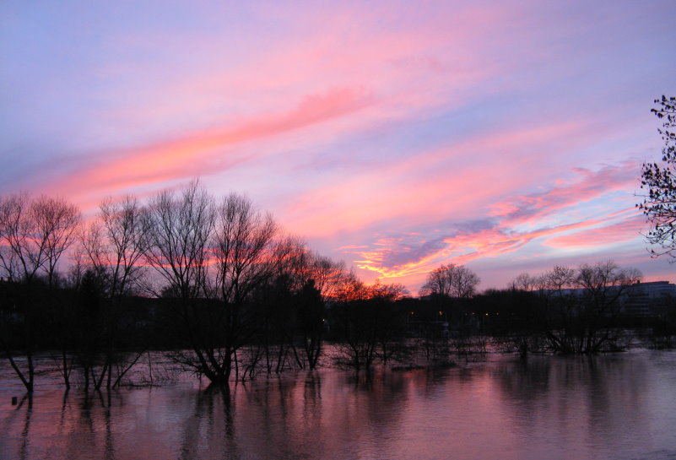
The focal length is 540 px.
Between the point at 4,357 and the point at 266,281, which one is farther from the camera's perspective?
the point at 4,357

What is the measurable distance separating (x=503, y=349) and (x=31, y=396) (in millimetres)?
45460

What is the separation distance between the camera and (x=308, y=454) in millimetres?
13633

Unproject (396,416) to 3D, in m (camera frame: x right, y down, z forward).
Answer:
(2.08, 6.67, 19.23)

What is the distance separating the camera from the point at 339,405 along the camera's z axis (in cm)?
2242

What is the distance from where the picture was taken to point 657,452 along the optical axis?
41.9ft

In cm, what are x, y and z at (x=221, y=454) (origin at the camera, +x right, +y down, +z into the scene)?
(-297, 573, 1373)

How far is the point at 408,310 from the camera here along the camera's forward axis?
53.5 meters

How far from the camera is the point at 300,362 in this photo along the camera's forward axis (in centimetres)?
4547

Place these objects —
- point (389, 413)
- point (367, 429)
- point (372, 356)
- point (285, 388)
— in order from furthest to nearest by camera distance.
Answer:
1. point (372, 356)
2. point (285, 388)
3. point (389, 413)
4. point (367, 429)

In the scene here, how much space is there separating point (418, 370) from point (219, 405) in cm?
2087

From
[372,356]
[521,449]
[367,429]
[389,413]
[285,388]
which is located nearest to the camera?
[521,449]

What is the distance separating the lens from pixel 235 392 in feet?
92.4

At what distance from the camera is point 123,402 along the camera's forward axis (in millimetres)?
25547

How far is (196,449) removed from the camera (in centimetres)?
1442

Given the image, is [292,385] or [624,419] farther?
[292,385]

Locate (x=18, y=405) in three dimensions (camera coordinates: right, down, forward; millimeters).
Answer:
(-14626, 8027, 24594)

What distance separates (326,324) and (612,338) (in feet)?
97.9

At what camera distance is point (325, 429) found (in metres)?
17.0

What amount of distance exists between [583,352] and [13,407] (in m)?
49.7

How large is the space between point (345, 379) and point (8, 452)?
22.9 meters

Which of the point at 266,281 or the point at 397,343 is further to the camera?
the point at 397,343

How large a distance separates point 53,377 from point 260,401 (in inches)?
934
